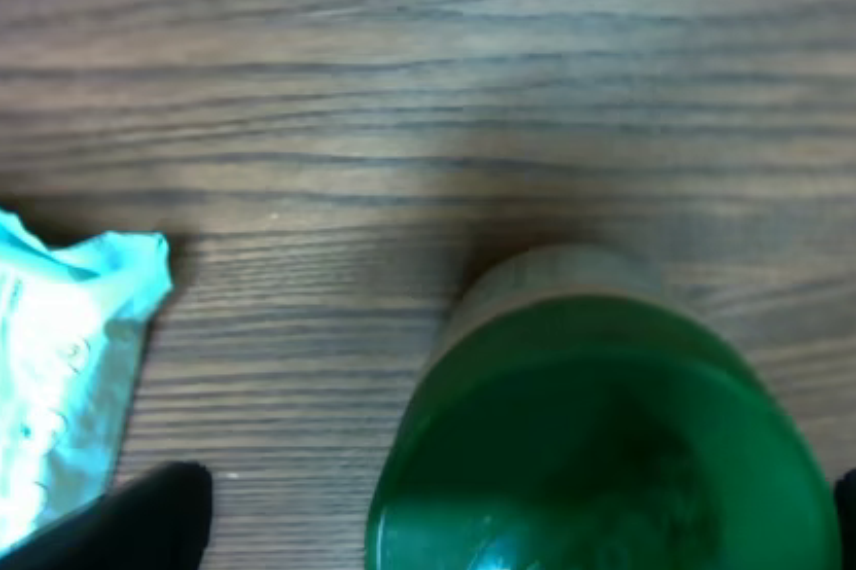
Q1. How far does the teal packet sit from the gripper fingertips? Give it in inches. Digits only.
A1. 4.8

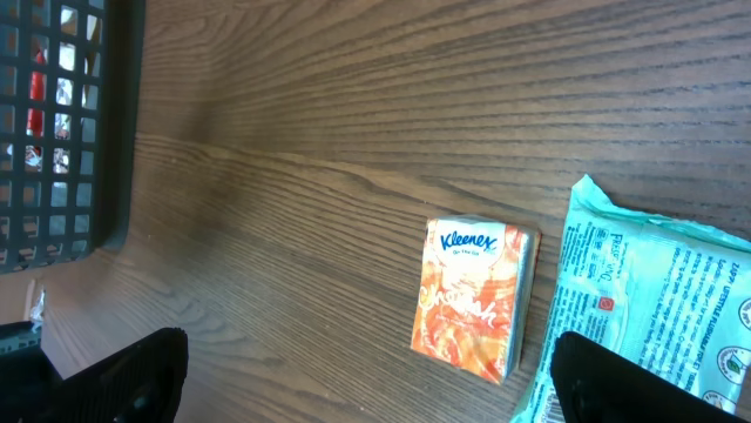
Q2. How far does the green packet sit from the gripper fingertips? Give it in inches. Digits only.
A2. 4.5

